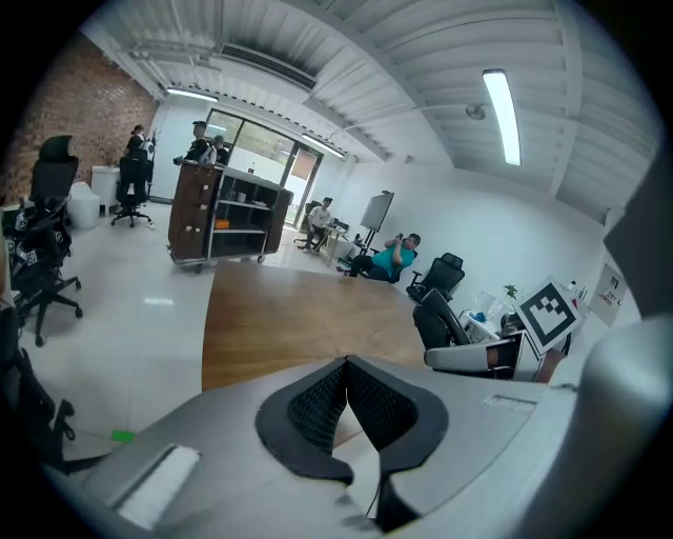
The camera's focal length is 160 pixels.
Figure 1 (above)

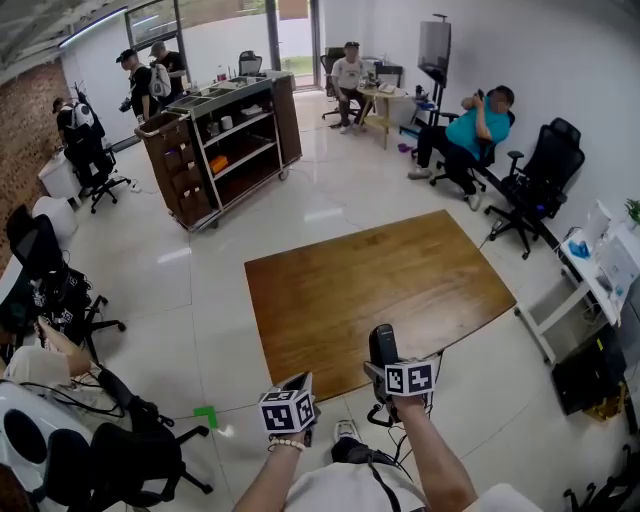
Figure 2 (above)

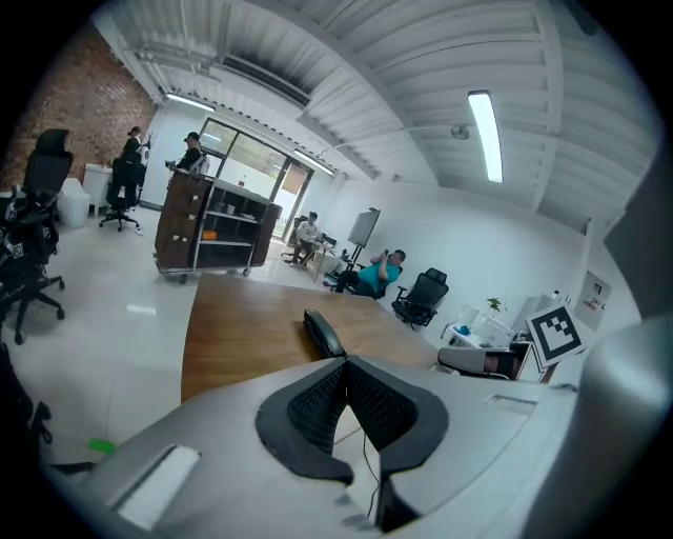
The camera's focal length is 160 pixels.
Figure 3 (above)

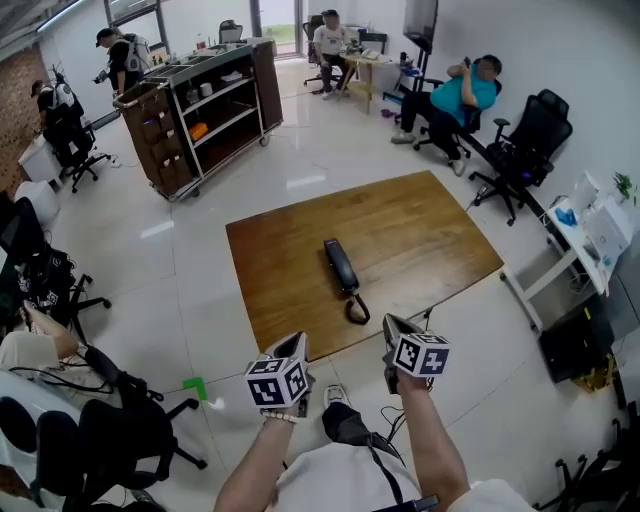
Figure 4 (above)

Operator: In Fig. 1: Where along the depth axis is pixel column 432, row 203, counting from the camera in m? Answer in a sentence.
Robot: It's 2.30 m away.
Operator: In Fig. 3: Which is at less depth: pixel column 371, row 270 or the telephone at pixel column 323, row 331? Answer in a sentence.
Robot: The telephone at pixel column 323, row 331 is the nearer one.
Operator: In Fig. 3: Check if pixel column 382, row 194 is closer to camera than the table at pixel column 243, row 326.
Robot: nope
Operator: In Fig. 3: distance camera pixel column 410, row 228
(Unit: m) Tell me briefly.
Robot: 2.59 m.
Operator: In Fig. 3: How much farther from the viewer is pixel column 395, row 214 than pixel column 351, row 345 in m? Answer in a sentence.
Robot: Depth difference is 2.37 m.
